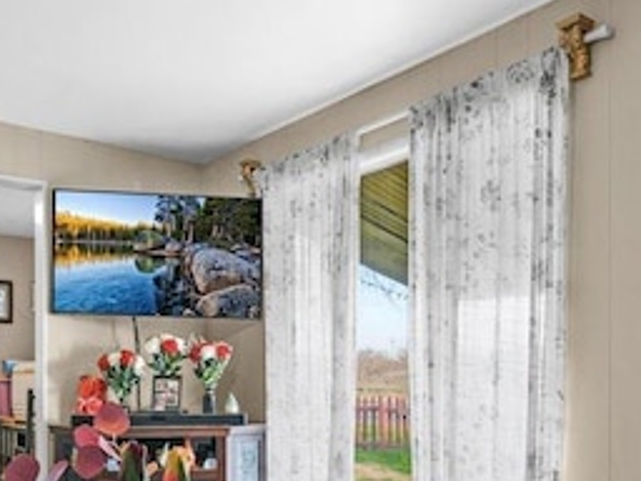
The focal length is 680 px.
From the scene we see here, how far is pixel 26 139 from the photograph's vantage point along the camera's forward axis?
363cm

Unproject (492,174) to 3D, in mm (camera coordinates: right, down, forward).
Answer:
(611, -220, 2667)

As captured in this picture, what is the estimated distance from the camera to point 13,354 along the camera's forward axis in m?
6.29

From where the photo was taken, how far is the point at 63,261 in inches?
138

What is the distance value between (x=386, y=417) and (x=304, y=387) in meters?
0.44

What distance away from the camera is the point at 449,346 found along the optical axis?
2.68 m

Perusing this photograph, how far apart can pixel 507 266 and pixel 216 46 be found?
1.44 meters

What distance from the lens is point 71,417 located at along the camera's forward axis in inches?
136

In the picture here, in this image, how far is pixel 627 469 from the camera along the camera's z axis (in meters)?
2.21

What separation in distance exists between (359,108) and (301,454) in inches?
66.1

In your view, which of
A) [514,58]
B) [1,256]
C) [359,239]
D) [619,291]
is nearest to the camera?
[619,291]

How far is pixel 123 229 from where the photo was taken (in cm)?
360

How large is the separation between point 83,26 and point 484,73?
5.01 ft

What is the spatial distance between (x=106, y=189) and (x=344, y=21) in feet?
5.90

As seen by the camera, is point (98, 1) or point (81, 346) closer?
point (98, 1)

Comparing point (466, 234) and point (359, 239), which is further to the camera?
point (359, 239)

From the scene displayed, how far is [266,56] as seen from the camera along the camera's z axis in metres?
3.00

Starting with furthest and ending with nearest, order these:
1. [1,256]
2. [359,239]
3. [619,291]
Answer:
[1,256]
[359,239]
[619,291]

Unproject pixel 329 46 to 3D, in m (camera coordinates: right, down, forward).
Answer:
(0.01, -0.76, 2.93)

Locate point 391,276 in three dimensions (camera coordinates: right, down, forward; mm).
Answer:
(335, 200, 3450)

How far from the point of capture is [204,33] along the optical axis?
279cm

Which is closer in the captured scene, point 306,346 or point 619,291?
point 619,291

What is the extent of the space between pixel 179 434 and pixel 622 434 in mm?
1988
